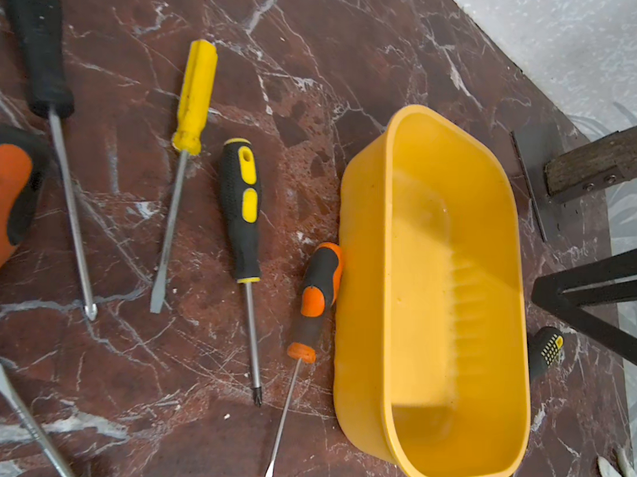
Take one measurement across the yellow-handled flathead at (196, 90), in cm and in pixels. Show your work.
Real span ≈ 6.8 cm
Opposite edges: (185, 151), (206, 40)
Apparent span = √((206 − 185)² + (151 − 40)²) = 113 px
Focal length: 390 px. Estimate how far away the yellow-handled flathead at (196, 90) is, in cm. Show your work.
Depth = focal length × real span / apparent span = 390 × 6.8 / 113 = 23.5 cm
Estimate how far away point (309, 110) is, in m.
0.309
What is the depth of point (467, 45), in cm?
47.5
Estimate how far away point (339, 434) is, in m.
0.279
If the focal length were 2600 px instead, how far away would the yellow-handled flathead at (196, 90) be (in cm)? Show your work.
Depth = focal length × real span / apparent span = 2600 × 6.8 / 113 = 156.5 cm
